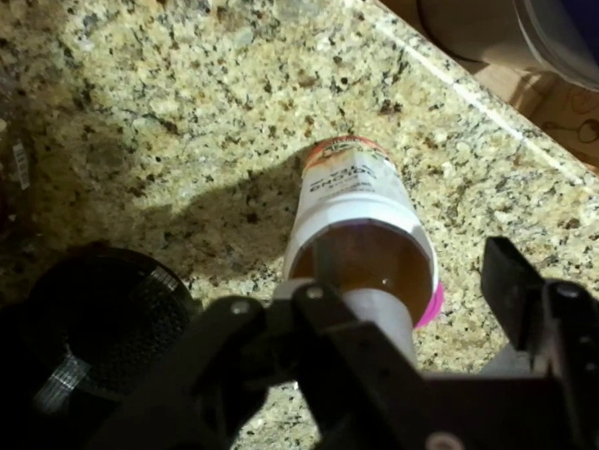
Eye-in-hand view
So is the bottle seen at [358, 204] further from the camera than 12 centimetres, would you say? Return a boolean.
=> True
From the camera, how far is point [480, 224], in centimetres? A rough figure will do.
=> It's roughly 35 centimetres from the lens.
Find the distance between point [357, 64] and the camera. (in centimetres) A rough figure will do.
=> The depth is 31 centimetres.
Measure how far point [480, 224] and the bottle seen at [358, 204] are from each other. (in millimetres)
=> roughly 193 millimetres
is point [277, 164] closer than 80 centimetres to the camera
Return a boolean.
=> True
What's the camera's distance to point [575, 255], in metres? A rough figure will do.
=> Roughly 0.35 metres from the viewpoint.
